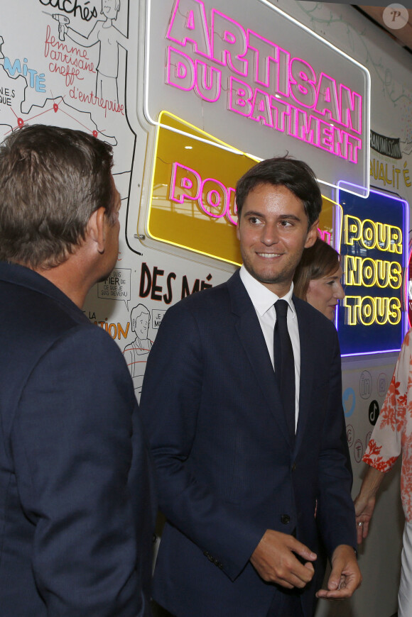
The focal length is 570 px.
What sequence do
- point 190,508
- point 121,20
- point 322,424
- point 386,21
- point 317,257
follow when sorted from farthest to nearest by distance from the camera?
point 386,21, point 317,257, point 121,20, point 322,424, point 190,508

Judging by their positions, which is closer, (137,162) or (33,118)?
(33,118)

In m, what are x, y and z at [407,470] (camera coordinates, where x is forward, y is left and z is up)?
(2.14, -0.75, -0.61)

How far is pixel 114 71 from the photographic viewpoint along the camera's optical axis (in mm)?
2012

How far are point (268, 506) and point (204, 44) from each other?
1822 millimetres

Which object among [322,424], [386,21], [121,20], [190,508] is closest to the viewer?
[190,508]

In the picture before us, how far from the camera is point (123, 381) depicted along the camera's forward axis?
89 centimetres

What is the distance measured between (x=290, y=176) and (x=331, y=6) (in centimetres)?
198

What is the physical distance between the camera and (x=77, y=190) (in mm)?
995

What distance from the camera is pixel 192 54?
2.30 m

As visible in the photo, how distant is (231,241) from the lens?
2.48 metres

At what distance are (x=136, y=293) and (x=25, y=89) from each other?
0.77 m

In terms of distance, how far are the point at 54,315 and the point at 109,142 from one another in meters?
1.28

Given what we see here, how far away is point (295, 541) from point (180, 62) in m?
1.78

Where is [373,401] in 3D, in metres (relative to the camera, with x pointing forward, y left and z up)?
(3.61, -1.05, -0.59)

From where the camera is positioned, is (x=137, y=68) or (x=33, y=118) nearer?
(x=33, y=118)

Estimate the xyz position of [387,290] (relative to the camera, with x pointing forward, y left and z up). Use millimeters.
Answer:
(3719, -1178, 118)

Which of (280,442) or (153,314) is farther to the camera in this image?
(153,314)

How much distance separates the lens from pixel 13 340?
832mm

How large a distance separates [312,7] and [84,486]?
3.01 m

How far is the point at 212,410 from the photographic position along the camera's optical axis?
1493 mm

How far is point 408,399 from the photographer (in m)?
2.19

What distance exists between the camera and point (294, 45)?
9.43 ft
